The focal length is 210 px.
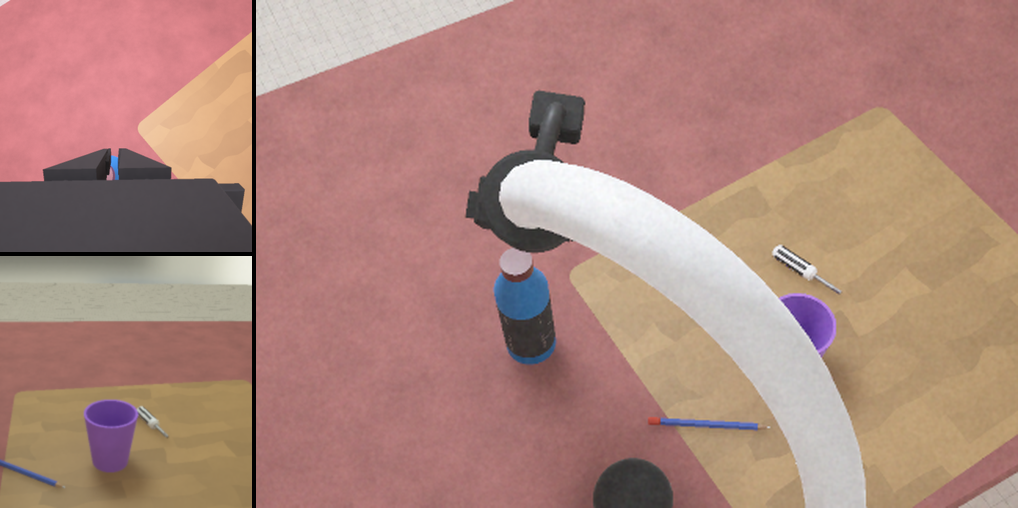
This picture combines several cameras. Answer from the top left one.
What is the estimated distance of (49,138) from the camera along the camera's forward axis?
1.276ft

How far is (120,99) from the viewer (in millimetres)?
392

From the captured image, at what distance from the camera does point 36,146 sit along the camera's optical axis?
1.274 ft

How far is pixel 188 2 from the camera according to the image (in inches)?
16.91

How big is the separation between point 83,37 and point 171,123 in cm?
25.1

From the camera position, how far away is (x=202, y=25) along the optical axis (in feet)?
1.35

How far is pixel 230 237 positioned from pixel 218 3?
0.48 m

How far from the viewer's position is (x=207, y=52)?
0.40 m

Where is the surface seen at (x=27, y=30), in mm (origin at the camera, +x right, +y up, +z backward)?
(-212, 206, -462)

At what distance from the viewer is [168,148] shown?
357mm

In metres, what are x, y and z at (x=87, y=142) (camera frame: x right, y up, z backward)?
(-0.067, -0.030, -0.378)

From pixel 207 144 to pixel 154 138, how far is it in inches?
3.45

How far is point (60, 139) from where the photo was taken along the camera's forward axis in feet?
1.27

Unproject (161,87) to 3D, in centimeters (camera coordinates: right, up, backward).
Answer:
(6.4, 7.0, -38.8)

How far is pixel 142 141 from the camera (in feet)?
1.20

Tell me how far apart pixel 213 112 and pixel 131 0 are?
0.29m
